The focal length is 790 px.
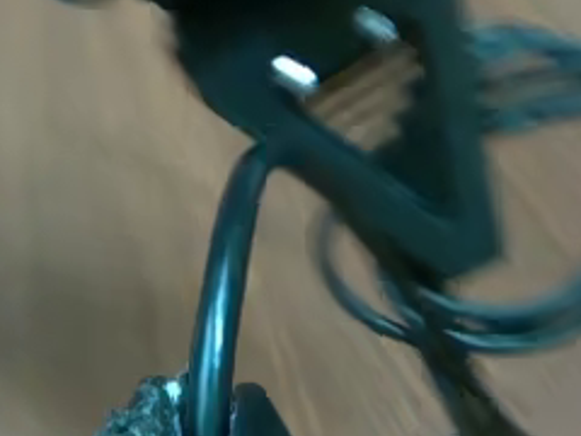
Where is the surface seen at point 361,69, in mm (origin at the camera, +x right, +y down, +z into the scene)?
(16, -34, 177)

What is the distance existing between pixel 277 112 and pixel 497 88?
0.181 feet

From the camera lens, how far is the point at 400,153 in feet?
0.603

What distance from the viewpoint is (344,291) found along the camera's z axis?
47.3 centimetres

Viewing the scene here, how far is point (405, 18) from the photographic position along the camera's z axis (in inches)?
6.69

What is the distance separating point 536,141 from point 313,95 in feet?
1.608

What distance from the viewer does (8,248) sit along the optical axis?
1.530ft

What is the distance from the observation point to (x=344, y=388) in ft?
1.450

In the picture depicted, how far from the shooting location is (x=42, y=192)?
0.503 meters

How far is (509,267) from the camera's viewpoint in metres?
0.528

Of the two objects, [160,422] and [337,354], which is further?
[337,354]

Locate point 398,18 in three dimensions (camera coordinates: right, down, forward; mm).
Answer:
(23, -44, 170)

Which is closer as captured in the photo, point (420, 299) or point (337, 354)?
point (420, 299)

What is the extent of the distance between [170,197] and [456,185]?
356 mm

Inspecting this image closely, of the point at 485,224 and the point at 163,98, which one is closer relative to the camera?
the point at 485,224

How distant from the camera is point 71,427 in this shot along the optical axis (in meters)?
0.397

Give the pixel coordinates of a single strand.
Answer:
[226, 303]

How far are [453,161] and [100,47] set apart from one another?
1.648ft
